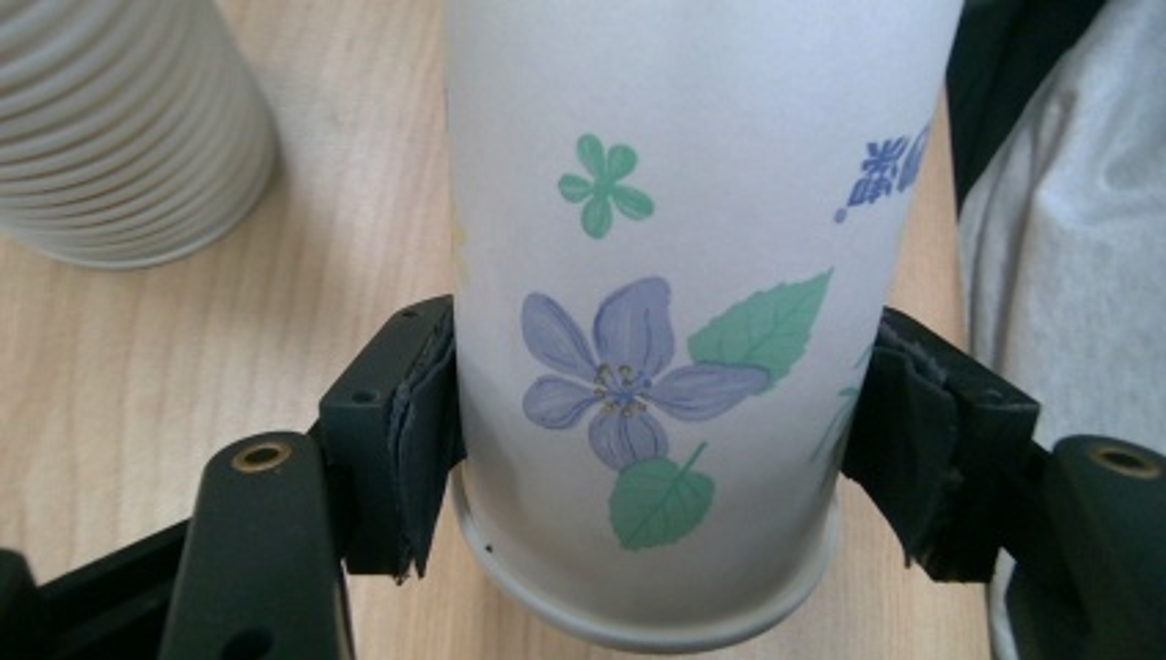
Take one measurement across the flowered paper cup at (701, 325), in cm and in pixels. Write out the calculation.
Actual size ≈ 4.4 cm
Endpoints: (457, 325), (875, 325)
Size in the image = 875 − 457 = 418 px
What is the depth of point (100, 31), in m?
0.10
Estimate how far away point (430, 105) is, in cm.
18.0
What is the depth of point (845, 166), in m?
0.05
